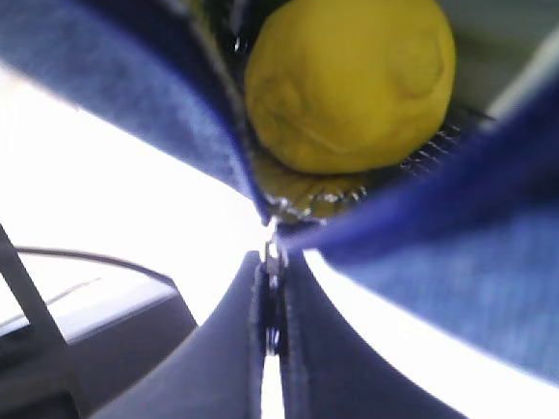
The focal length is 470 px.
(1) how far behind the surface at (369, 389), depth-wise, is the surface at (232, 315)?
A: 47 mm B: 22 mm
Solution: B: 22 mm
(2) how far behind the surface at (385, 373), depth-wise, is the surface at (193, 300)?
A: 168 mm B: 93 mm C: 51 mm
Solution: A: 168 mm
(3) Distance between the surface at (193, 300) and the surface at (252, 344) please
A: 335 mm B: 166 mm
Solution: B: 166 mm
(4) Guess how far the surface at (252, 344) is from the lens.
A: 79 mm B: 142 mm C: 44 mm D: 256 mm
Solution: A: 79 mm
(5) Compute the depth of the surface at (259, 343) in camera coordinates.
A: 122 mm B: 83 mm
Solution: B: 83 mm
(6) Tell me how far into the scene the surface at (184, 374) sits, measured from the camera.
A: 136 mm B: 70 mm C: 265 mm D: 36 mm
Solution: B: 70 mm
